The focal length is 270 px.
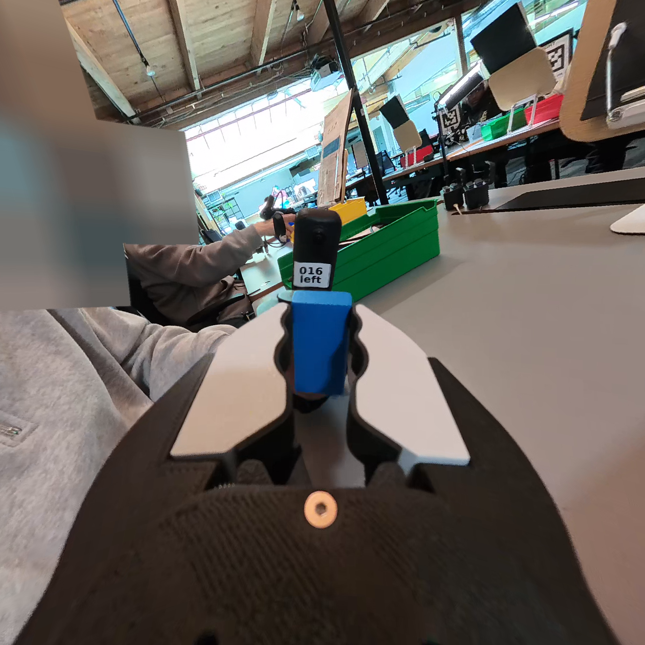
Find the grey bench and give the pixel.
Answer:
(523, 296)

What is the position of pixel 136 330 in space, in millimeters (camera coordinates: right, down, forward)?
(-271, 11, 395)

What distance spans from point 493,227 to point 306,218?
18.37 inches

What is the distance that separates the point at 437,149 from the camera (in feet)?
9.995

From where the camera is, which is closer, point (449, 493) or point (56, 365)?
point (449, 493)

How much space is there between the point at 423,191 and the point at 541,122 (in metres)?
1.592

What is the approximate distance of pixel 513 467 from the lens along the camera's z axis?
6.2 cm

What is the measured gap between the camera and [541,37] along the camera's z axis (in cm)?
485.0

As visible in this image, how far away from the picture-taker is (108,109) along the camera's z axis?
178.53 inches

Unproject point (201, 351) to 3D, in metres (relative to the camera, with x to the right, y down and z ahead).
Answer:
(-0.157, 0.038, 0.350)

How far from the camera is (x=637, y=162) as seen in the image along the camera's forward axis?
2.334 m

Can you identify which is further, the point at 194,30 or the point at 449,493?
the point at 194,30

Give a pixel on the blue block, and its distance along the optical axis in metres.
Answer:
(320, 345), 0.144 metres

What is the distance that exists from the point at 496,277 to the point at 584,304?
0.385ft

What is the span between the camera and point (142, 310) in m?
1.061

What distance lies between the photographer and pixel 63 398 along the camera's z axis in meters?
0.242

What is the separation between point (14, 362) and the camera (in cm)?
23.3

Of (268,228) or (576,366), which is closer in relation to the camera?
(576,366)

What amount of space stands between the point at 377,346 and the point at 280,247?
4.708 ft
